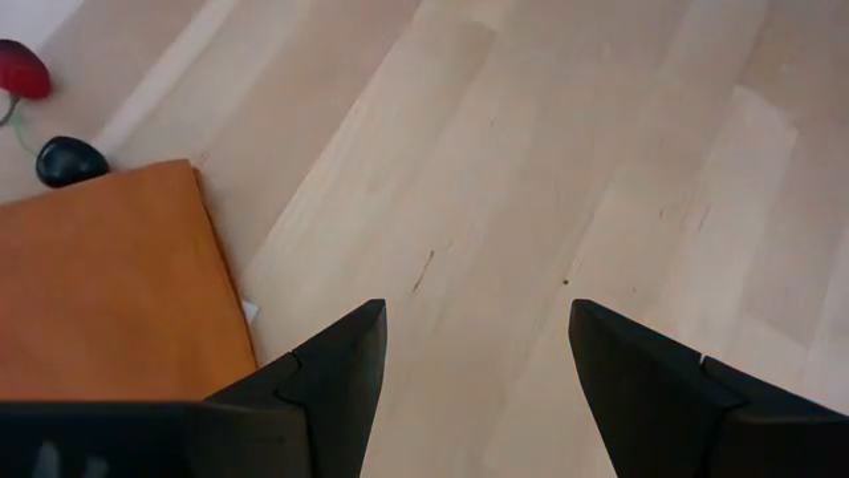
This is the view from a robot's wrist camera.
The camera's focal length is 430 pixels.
What distance along the pointing axis separates the jaws from the orange-brown block at 106,286? Report lengths in centimetres.
7.1 cm.
To get my fingers lined up with the orange-brown block at 106,286, which way and how far do I move sideways? Report lengths in centimetres.
Left: 15.0 cm.
